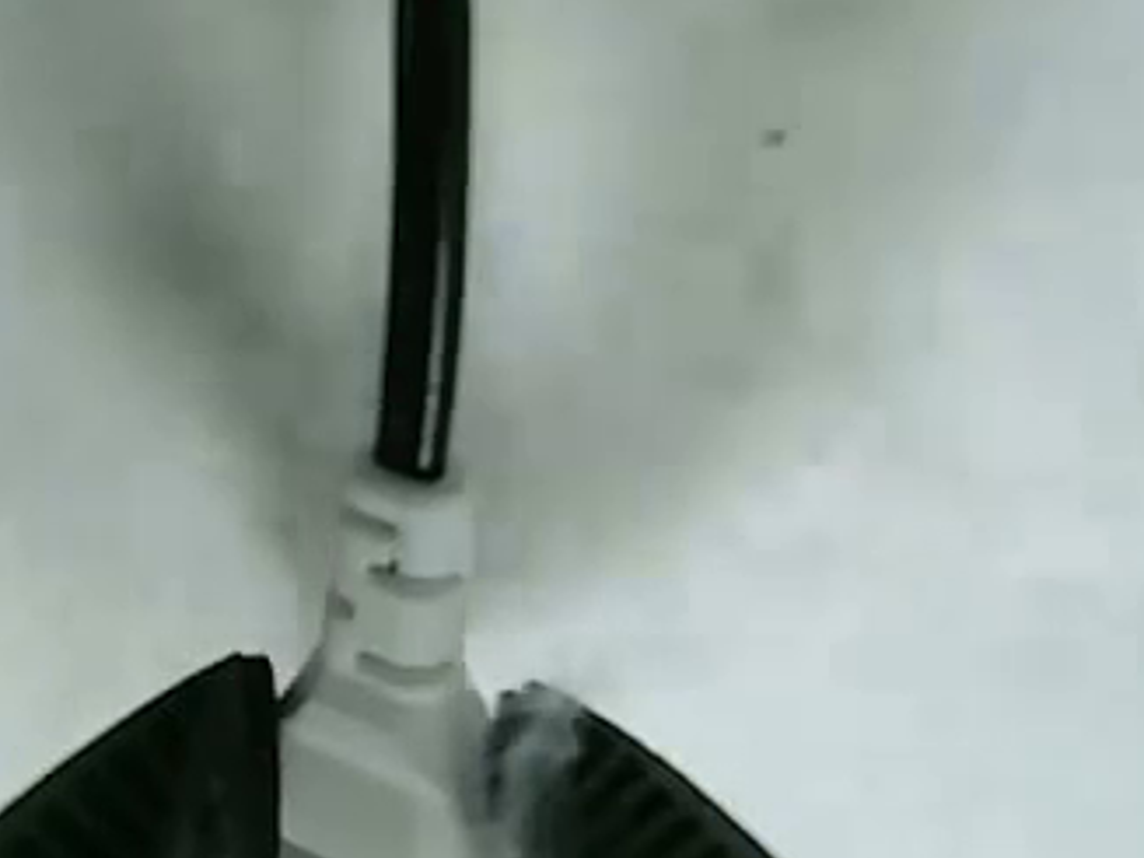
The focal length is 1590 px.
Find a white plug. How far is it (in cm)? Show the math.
Pixel: (383, 747)
Endpoints: (281, 751), (481, 751)
Apparent span = 481 − 281 = 200 px
Real span ≈ 1.6 cm
Depth = focal length × real span ÷ apparent span = 1590 × 1.6 ÷ 200 = 12.7 cm
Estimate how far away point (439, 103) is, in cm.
10.9
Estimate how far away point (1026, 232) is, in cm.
11.2
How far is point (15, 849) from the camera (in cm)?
10.7
